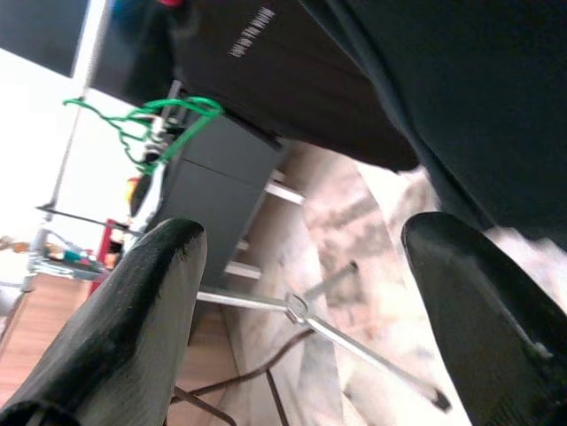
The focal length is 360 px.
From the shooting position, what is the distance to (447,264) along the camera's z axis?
8.0cm

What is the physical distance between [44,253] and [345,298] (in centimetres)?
75.0

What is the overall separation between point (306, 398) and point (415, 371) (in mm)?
397

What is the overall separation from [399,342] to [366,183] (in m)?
0.481

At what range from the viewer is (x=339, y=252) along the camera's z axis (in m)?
1.122

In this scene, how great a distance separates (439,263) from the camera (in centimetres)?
8.3

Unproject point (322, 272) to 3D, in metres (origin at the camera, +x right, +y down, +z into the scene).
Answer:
(0.117, 0.198, 1.163)

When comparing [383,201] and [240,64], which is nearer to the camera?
[240,64]

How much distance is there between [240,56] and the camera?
0.509 m

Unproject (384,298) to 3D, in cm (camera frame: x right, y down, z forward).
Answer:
(25.5, 22.7, 92.7)

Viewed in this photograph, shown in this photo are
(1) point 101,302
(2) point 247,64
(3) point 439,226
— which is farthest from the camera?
(2) point 247,64

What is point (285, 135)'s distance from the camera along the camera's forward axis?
683 millimetres

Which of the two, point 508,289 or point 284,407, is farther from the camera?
point 284,407

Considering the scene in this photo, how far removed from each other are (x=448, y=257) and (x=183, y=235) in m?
0.062

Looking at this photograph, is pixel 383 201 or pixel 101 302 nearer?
pixel 101 302

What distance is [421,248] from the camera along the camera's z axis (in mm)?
93

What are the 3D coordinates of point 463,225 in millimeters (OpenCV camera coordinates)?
(43, 4, 87)

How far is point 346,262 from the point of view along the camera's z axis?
108.0 centimetres

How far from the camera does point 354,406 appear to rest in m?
0.908

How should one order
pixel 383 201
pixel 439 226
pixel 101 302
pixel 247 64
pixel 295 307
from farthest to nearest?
pixel 383 201
pixel 295 307
pixel 247 64
pixel 439 226
pixel 101 302

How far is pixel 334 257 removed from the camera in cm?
113.8
